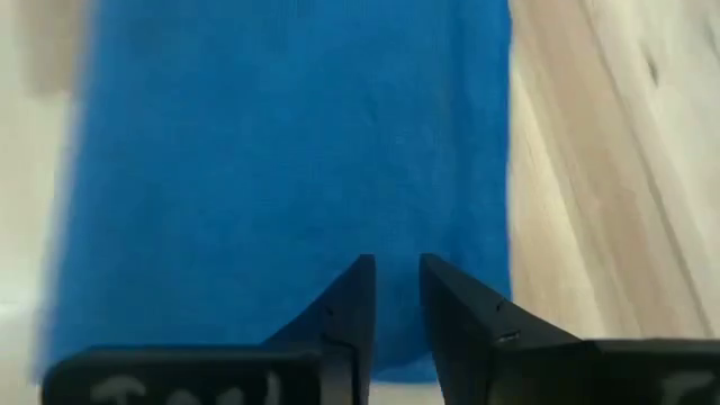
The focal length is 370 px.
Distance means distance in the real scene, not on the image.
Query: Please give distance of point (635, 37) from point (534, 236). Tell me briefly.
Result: 8.8 cm or so.
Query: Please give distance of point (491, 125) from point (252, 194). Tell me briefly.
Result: 8.5 cm or so.
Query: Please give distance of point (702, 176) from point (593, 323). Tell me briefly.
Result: 6.7 cm or so.
